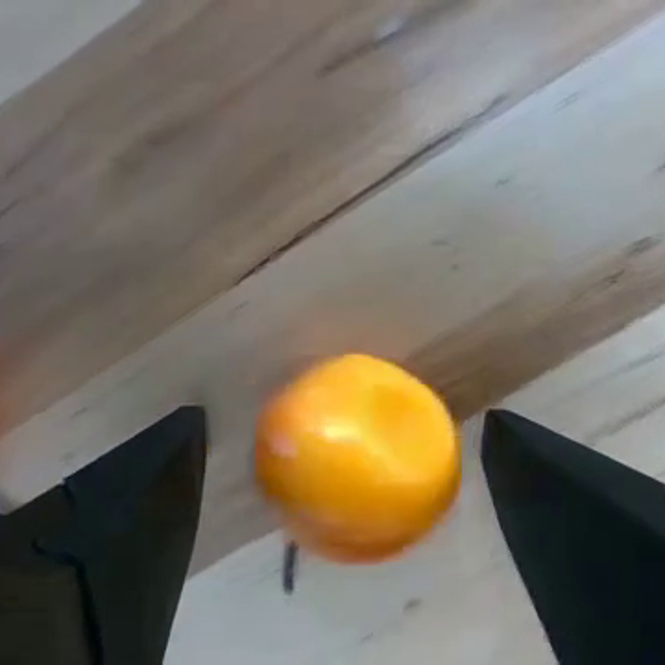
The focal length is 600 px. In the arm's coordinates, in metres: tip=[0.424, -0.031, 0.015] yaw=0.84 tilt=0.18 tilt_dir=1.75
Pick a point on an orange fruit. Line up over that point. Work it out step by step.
Orange fruit: pixel (355, 433)
Spot straight below the gripper: (343, 441)
Error right in the image ≈ -0.001 m
Error up in the image ≈ 0.009 m
Image right, in the arm's axes = (cos(yaw), sin(yaw)) = (cos(0.84), sin(0.84)) = (0.667, 0.745)
Image up, in the arm's axes = (-sin(yaw), cos(yaw)) = (-0.745, 0.667)
Move = error right × image right + error up × image up = -0.001 × (0.667, 0.745) + 0.009 × (-0.745, 0.667) = (-0.007, 0.005) m
Target = tip + move = (0.424, -0.031) + (-0.007, 0.005) = (0.417, -0.026) m
Length of the move = √((-0.007)² + 0.005²) = 0.009 m
Already lined up (within 0.02 m)? 0.009 < 0.02, so yes
